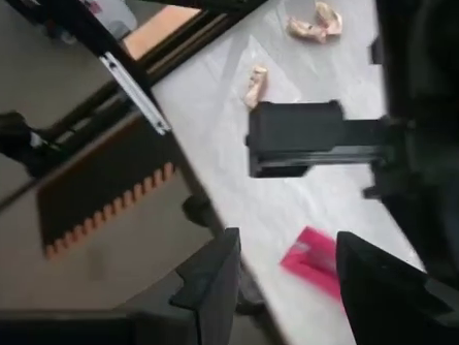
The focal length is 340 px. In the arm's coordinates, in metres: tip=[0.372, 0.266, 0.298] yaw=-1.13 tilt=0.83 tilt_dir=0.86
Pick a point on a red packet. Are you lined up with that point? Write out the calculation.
Red packet: pixel (309, 259)
Going straight down, the gripper lands at: (380, 294)
Gap right in the image ~ -0.075 m
Gap up in the image ~ 0.041 m
Image right, in the arm's axes = (cos(yaw), sin(yaw)) = (cos(-1.13), sin(-1.13)) = (0.427, -0.904)
Image up, in the arm's axes = (-sin(yaw), cos(yaw)) = (0.904, 0.427)
Move = gap right * image right + gap up * image up = -0.075 * (0.427, -0.904) + 0.041 * (0.904, 0.427) = (0.005, 0.085) m
New position = tip + move = (0.372, 0.266) + (0.005, 0.085) = (0.377, 0.351) m
Distance to move = sqrt(0.005**2 + 0.085**2) = 0.085 m
Lined up (within 0.02 m)? 0.085 >= 0.02, so no
